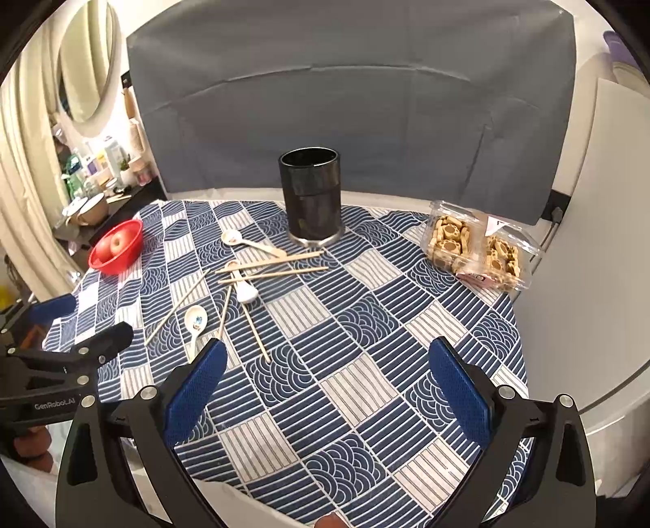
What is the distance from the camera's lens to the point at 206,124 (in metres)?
0.526

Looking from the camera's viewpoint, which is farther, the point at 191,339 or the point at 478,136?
the point at 478,136

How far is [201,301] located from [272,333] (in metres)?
0.146

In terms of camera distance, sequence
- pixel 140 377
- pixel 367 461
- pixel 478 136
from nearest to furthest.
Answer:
1. pixel 367 461
2. pixel 140 377
3. pixel 478 136

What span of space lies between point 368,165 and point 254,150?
283 millimetres

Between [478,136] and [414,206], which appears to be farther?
[414,206]

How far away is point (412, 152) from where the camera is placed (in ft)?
1.556

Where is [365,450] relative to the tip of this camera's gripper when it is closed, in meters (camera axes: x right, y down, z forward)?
(0.045, 0.167, 0.096)

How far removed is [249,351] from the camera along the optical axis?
0.323 metres

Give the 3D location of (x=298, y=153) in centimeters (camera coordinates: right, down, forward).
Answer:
(-4.7, -21.7, 42.8)

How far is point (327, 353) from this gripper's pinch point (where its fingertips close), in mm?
204

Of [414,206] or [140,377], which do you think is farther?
[414,206]

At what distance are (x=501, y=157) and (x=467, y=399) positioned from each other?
562 mm

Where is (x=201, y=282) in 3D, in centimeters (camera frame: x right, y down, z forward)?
(-22.4, 2.2, 42.0)

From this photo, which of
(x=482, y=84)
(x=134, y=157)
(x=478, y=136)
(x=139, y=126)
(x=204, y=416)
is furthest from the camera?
(x=134, y=157)

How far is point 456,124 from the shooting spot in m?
0.397

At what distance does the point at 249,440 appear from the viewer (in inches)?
9.37

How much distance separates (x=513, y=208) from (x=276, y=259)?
0.572 m

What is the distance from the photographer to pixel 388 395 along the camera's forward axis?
0.272 m

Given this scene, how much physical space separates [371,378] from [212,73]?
70.4 centimetres

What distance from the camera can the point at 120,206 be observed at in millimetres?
578

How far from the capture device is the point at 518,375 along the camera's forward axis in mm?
257

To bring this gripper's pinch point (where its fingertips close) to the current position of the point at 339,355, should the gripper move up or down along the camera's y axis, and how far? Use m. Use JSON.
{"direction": "down", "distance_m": 0.076}

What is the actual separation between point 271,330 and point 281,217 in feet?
0.933

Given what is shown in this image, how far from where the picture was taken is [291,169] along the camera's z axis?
0.368m

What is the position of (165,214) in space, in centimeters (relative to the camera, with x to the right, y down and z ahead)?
(-46.8, -16.4, 61.8)

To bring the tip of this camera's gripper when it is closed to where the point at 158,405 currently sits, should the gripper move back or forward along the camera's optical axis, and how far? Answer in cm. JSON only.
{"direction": "back", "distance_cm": 7.0}
